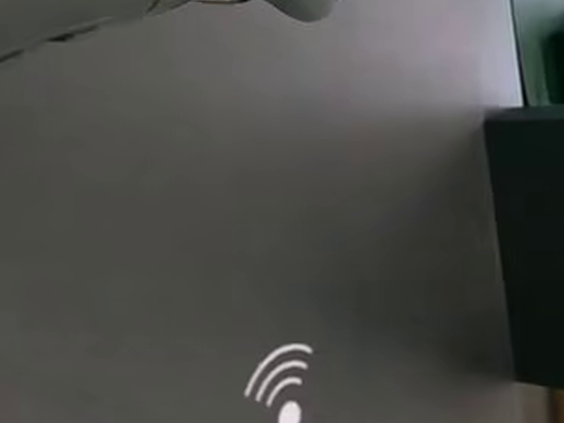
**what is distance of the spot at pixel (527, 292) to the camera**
About 36.8 cm from the camera.

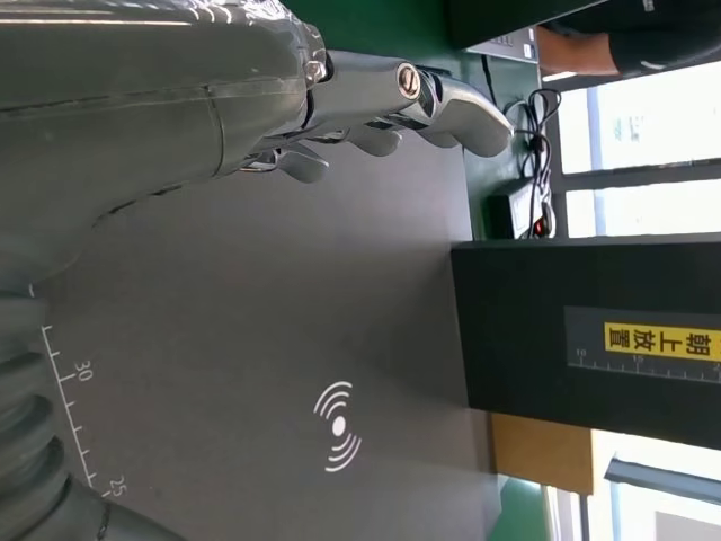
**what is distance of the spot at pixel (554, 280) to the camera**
About 32.9 cm from the camera.

